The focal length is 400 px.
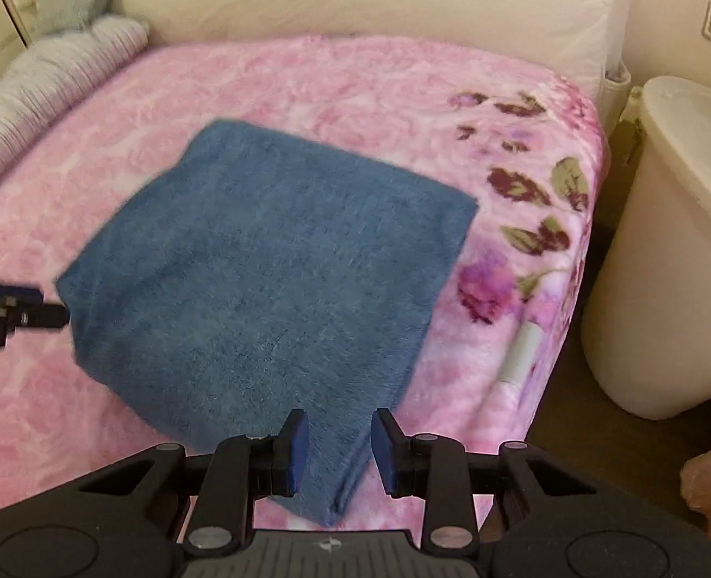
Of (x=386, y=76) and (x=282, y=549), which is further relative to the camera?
(x=386, y=76)

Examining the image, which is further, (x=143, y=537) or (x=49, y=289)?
(x=49, y=289)

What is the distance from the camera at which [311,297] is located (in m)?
0.24

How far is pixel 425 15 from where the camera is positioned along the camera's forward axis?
49.8 cm

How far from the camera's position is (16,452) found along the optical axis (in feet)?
0.80

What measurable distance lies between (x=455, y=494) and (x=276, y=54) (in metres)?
0.67

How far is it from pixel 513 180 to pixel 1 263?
0.62 m

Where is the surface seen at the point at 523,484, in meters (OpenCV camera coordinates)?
(0.034, 0.037, 0.068)

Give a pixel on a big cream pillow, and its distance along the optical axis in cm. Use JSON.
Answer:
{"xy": [363, 1], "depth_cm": 51.5}

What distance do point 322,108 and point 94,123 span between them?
1.430ft

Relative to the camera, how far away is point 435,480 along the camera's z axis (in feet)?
0.24

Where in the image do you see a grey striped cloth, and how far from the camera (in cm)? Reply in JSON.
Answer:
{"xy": [10, 132], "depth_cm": 51.4}

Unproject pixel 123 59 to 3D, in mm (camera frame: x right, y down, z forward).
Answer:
(-472, -496, 647)

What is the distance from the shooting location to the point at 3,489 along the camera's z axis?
8.70 inches

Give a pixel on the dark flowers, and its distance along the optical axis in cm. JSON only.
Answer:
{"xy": [521, 187], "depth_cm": 31.6}

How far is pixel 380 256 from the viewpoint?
244mm

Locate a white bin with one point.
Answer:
(694, 241)

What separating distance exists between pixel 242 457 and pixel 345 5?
66.5 cm

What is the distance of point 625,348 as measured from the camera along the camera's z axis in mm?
603

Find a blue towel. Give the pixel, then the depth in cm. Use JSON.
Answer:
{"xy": [259, 262], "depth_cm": 24.7}

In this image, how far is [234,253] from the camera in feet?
0.82

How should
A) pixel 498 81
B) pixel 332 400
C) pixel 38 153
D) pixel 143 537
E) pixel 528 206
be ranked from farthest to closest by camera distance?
pixel 38 153 > pixel 498 81 > pixel 528 206 > pixel 332 400 > pixel 143 537
